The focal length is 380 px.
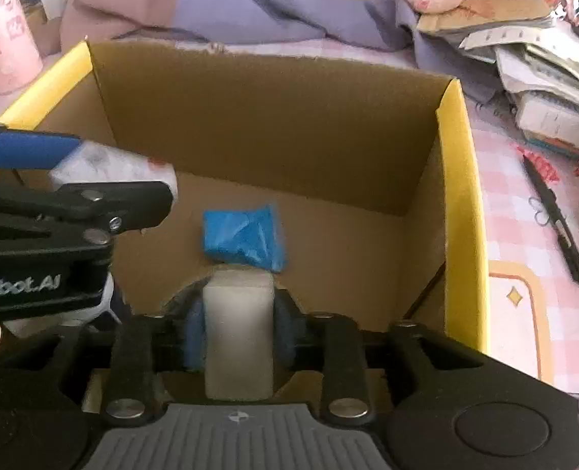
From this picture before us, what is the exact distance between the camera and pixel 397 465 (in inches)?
1.87

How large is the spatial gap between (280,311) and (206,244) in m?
0.13

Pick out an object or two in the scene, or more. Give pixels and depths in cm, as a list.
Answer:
- cardboard box (460, 200): 14.3 cm
- black pen (553, 215): 27.7 cm
- upright white block (237, 332): 11.7 cm
- blue packet (244, 238): 23.5 cm

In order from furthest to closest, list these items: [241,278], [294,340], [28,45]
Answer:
1. [28,45]
2. [241,278]
3. [294,340]

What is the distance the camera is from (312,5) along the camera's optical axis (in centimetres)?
42.1

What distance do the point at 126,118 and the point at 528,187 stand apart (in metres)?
0.35

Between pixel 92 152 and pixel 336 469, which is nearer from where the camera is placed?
pixel 336 469

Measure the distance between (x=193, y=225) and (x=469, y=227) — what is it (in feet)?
0.63

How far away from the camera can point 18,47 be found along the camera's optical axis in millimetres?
346

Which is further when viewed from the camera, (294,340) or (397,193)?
(397,193)

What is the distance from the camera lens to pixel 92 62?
0.710 ft

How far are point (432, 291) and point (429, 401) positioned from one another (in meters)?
0.10

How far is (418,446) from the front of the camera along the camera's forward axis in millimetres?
50

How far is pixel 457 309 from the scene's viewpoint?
0.12 m

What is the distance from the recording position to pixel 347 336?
0.278 feet

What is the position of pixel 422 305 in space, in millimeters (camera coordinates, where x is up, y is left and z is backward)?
(-33, -62, -165)

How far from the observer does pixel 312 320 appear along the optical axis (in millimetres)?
97

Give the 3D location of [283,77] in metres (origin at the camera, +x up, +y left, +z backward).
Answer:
(0.089, 0.002, -0.204)
